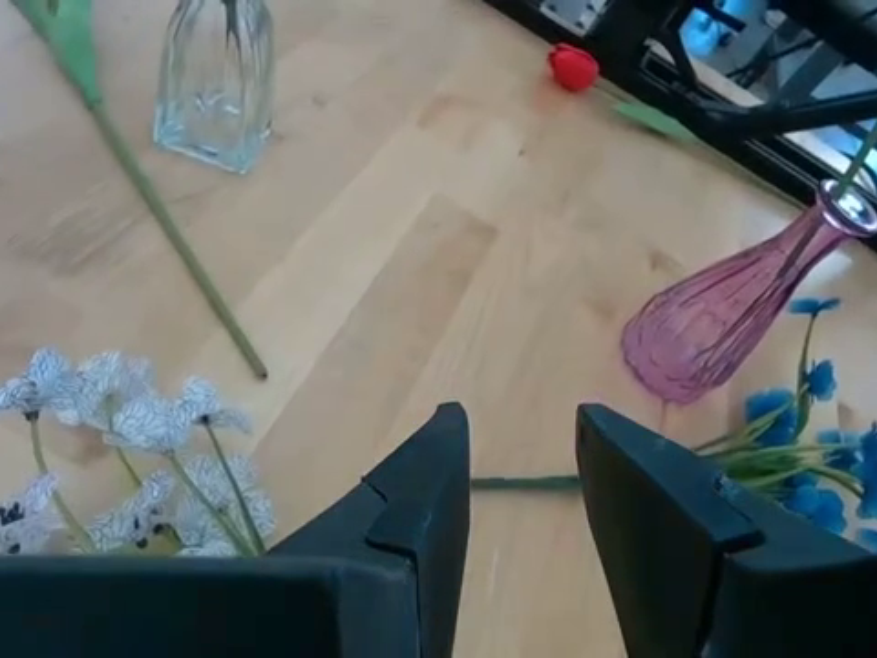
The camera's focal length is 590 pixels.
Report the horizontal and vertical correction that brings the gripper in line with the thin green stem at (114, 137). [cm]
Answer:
left 20.2 centimetres; up 4.7 centimetres
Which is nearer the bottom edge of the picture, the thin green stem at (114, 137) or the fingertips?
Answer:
the fingertips
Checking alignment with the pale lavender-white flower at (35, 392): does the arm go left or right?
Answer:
left
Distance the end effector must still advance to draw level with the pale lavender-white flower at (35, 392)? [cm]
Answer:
5.9 centimetres
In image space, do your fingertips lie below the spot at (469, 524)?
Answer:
no
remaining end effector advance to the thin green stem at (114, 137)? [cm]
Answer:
23.9 centimetres
